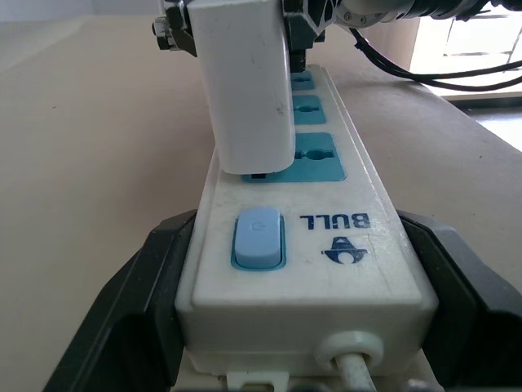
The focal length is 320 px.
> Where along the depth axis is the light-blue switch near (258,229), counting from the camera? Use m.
Around 0.078m.
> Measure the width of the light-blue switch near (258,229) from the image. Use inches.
I'd put it at 0.4in.
